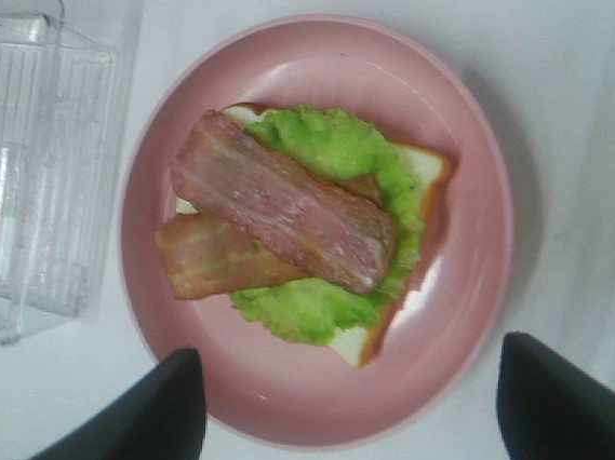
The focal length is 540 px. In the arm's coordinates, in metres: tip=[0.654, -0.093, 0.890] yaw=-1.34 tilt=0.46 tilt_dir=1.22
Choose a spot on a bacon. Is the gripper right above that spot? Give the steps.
Bacon: pixel (324, 229)
Where the gripper would land: (451, 274)
Gap right in the image ≈ -0.055 m
Gap up in the image ≈ 0.021 m
Image right, in the arm's axes = (cos(yaw), sin(yaw)) = (cos(-1.34), sin(-1.34)) = (0.229, -0.973)
Image up, in the arm's axes = (-sin(yaw), cos(yaw)) = (0.973, 0.229)
Move = gap right × image right + gap up × image up = -0.055 × (0.229, -0.973) + 0.021 × (0.973, 0.229) = (0.008, 0.058) m
Target = tip + move = (0.654, -0.093) + (0.008, 0.058) = (0.662, -0.035) m
Distance to move = √(0.008² + 0.058²) = 0.059 m
Lined up (within 0.02 m)? 0.059 ≥ 0.02, so no
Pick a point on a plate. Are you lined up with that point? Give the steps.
Plate: pixel (279, 393)
Where the gripper would land: (451, 274)
Gap right in the image ≈ -0.087 m
Gap up in the image ≈ -0.069 m
Image right, in the arm's axes = (cos(yaw), sin(yaw)) = (cos(-1.34), sin(-1.34)) = (0.229, -0.973)
Image up, in the arm's axes = (-sin(yaw), cos(yaw)) = (0.973, 0.229)
Move = gap right × image right + gap up × image up = -0.087 × (0.229, -0.973) + (-0.069) × (0.973, 0.229) = (-0.087, 0.069) m
Target = tip + move = (0.654, -0.093) + (-0.087, 0.069) = (0.567, -0.024) m
Distance to move = √((-0.087)² + 0.069²) = 0.111 m
Lined up (within 0.02 m)? 0.111 ≥ 0.02, so no
